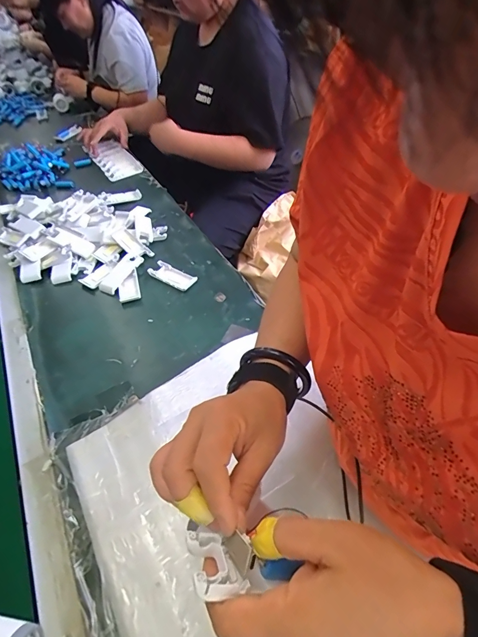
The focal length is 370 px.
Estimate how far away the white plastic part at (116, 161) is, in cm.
114.9
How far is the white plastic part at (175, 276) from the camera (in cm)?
76.2
